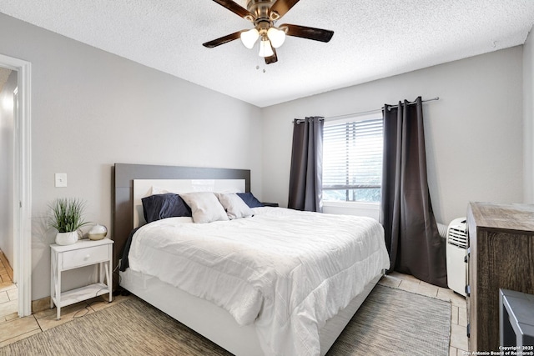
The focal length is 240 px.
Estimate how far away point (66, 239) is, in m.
2.160
